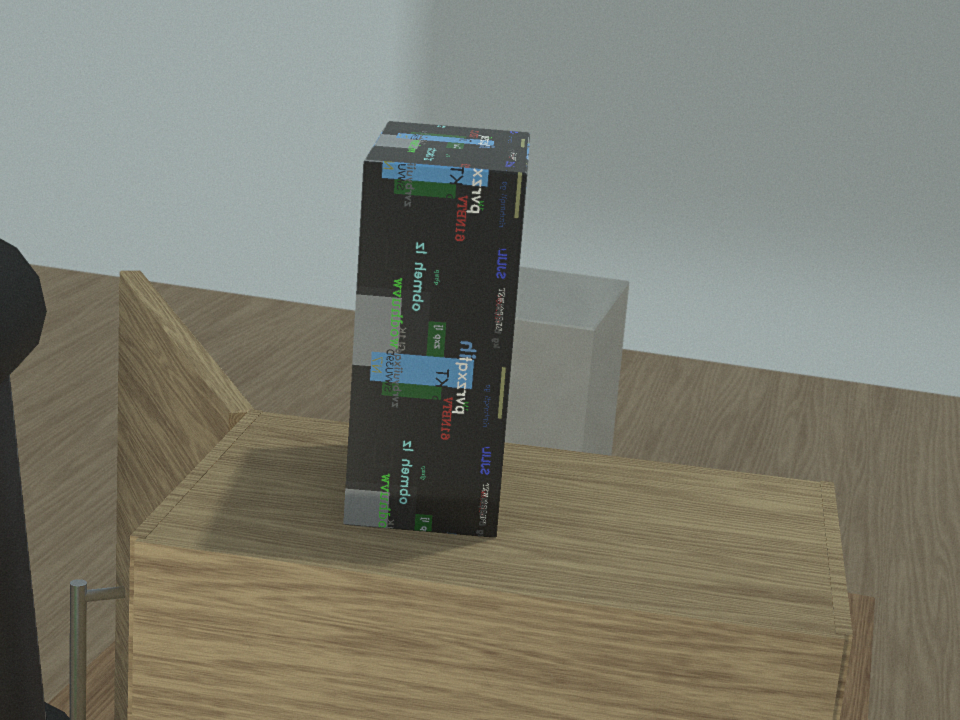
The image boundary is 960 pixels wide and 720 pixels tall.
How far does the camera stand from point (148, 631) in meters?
0.668

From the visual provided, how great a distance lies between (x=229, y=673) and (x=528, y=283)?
3158 mm

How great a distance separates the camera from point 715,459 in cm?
422.7

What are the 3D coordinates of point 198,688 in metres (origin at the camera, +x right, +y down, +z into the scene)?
(-0.115, 0.134, 0.671)

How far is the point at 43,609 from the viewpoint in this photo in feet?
10.306

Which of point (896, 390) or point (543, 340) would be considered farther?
point (896, 390)

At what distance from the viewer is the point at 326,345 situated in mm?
4926

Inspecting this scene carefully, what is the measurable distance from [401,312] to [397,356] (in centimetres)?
1.9

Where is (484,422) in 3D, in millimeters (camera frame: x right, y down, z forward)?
(2, 25, 672)

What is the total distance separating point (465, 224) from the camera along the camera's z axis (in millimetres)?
649

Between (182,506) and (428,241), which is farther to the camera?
(182,506)

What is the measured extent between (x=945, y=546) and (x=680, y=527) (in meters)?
3.242

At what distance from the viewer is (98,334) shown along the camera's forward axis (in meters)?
4.859

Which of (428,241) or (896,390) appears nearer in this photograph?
(428,241)

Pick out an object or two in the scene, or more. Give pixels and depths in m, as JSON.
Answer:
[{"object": "box", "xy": [434, 327], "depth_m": 0.661}]

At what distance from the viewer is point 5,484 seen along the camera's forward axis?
3.571 ft

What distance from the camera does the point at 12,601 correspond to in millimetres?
1109

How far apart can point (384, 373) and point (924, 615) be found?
2.957 metres
